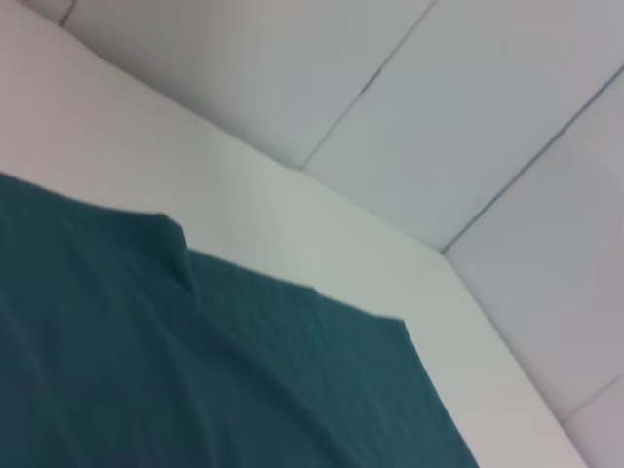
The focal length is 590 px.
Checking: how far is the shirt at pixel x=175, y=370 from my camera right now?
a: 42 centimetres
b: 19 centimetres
a: 42 centimetres
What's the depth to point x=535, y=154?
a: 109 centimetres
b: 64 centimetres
a: 109 centimetres
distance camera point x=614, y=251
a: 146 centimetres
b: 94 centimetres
b: 94 centimetres
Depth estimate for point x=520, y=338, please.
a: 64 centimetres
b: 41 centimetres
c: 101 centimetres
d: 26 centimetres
c: 101 centimetres
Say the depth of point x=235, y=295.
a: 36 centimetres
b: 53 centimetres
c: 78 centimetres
b: 53 centimetres
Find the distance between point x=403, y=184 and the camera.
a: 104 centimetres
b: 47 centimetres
a: 104 centimetres
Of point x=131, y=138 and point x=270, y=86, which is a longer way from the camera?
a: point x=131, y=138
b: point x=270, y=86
b: point x=270, y=86
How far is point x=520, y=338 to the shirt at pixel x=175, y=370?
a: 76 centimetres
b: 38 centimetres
a: 76 centimetres
